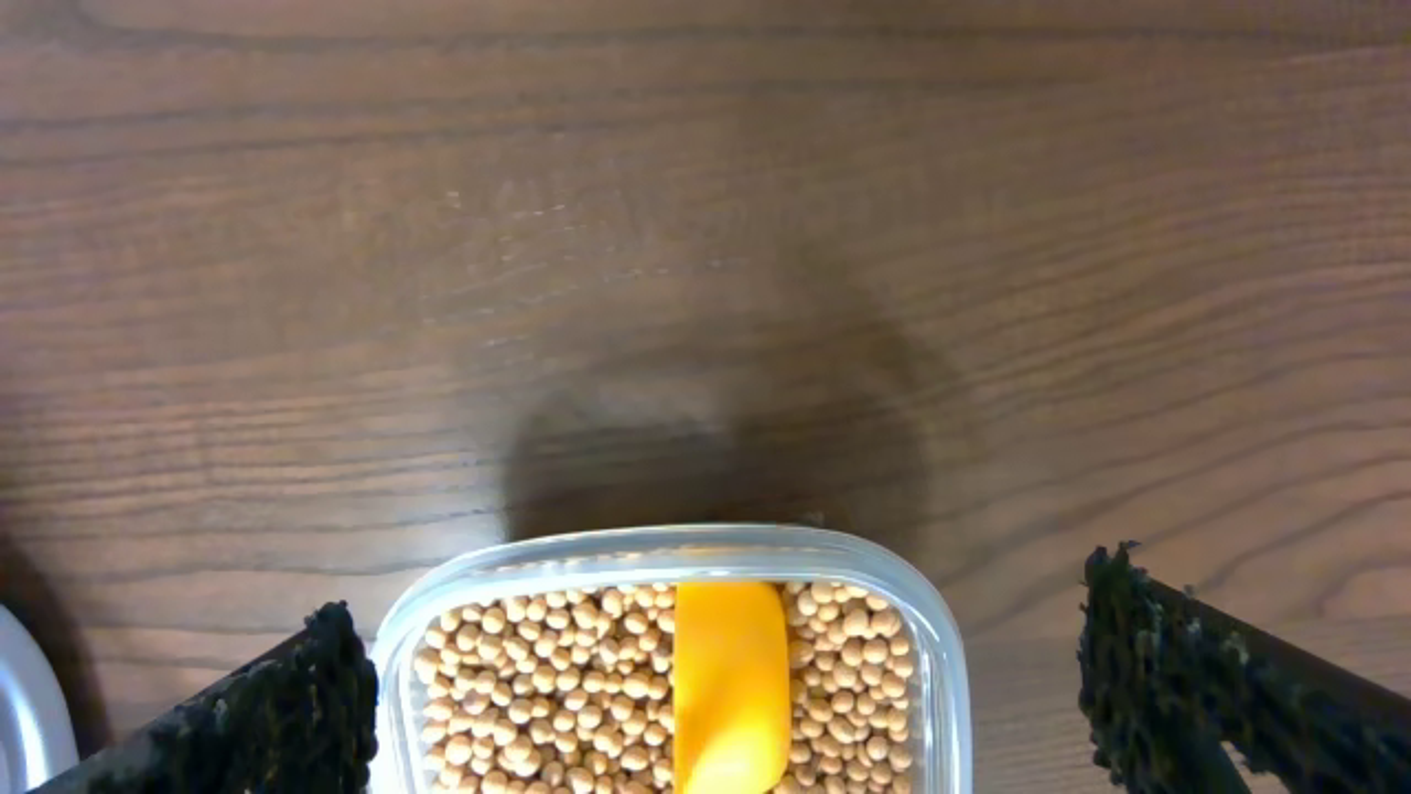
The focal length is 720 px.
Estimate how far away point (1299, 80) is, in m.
0.228
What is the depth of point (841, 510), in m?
0.253
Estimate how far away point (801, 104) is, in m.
0.232
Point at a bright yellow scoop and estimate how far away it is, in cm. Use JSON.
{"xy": [733, 640], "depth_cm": 18.8}
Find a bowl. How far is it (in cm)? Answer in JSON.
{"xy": [697, 552], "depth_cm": 18.4}
